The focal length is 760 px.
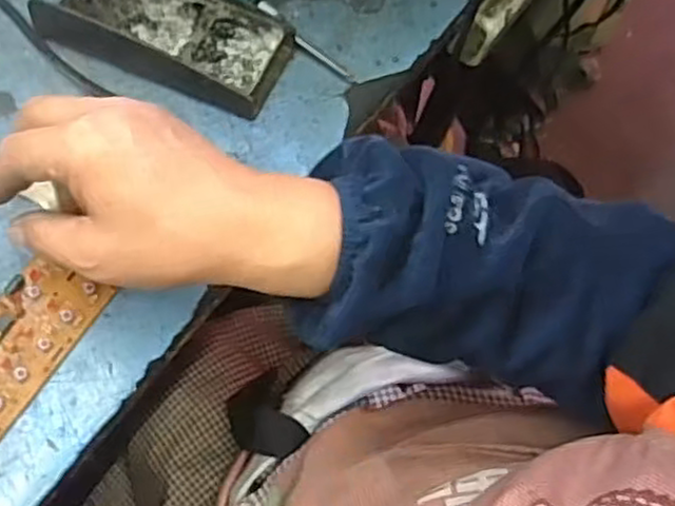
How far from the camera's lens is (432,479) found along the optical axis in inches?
15.10

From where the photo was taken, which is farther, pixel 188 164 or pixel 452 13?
pixel 452 13

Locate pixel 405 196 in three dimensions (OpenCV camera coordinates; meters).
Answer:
(0.030, -0.025, 0.357)

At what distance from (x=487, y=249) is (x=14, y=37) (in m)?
0.349

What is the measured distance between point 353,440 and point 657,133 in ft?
4.554

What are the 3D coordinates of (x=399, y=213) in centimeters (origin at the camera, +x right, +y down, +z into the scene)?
(2.7, -1.7, 35.1)

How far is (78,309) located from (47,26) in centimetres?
19.6

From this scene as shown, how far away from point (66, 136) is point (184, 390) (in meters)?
0.382

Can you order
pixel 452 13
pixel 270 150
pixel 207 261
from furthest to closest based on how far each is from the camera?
pixel 452 13 > pixel 270 150 > pixel 207 261

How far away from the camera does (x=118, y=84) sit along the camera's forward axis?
49.7 cm

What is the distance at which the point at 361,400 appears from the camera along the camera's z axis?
53.7 centimetres

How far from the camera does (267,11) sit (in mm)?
517

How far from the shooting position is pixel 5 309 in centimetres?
40.5

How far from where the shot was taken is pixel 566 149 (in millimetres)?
1615

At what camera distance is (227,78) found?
50.0cm

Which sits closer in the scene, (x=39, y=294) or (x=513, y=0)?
(x=39, y=294)

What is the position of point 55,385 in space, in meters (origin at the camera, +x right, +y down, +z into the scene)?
(-0.155, 0.073, 0.402)

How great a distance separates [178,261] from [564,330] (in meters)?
0.183

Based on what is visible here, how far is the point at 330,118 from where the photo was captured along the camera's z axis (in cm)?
50.4

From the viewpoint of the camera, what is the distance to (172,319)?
42.8cm

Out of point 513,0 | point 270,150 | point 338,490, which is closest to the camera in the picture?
point 338,490

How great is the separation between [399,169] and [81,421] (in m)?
0.213

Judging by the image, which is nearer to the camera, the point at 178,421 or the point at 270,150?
the point at 270,150
